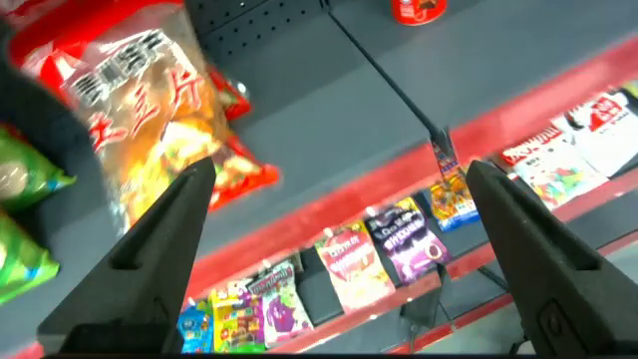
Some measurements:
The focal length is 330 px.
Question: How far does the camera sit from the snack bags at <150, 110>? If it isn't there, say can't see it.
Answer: 322 mm.

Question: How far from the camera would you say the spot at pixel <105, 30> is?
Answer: 319 mm.

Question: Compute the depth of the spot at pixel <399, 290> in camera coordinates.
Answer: 644 mm.

